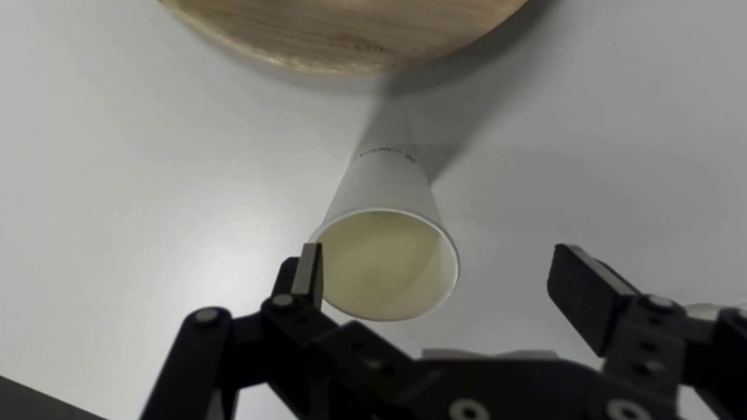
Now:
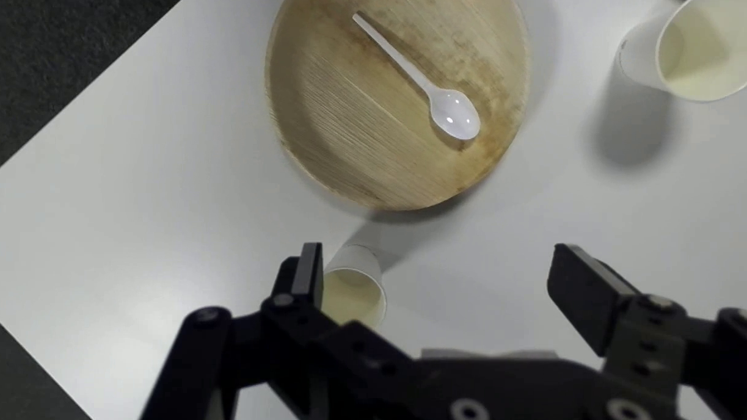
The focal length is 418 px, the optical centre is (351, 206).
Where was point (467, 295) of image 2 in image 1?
[590, 176]
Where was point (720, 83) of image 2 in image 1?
out of view
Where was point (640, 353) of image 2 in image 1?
on the gripper
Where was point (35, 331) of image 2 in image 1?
[24, 366]
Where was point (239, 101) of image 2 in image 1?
out of view
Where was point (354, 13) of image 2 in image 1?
out of view
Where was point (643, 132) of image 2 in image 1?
out of view
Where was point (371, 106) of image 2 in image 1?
out of view
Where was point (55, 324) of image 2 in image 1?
[39, 354]
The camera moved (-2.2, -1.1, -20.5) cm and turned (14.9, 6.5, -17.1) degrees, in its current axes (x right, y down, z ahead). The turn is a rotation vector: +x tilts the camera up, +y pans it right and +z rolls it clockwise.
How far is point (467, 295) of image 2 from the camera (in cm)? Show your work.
Match in image 1: (590, 176)
Lens distortion: small
Corrected for the turn = (590, 176) rotated by (-14.9, -6.5, 17.1) degrees = (521, 347)
Disparity in x = 521 - 467 = 54 px
Pixels from centre = 521 - 351 = 170 px
Depth = (focal length * move right - pixels from centre * move ahead) / disparity = (418 * (-2.2) - 170 * (-20.5)) / 54 = (-919.6 - (-3485)) / 54 = 2565.4 / 54 = 47.5 cm
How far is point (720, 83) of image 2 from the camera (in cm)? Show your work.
Match in image 1: out of view, so can't triangulate
Depth by eye ≈ 32.2 cm
